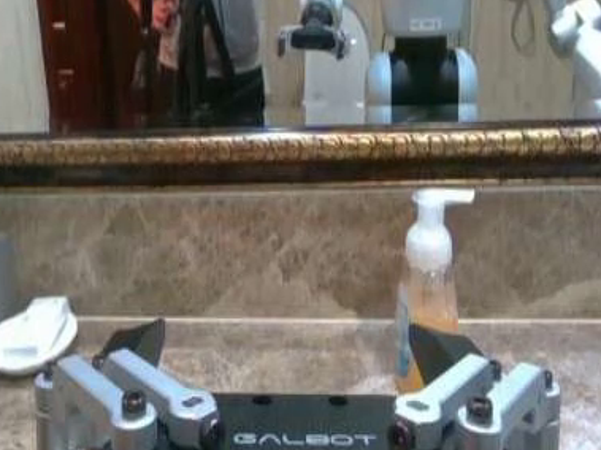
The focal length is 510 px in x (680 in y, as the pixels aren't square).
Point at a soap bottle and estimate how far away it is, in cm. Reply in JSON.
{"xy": [425, 301], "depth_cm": 40.9}
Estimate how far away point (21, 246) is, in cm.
54.3
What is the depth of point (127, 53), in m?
1.617
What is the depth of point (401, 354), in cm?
43.5
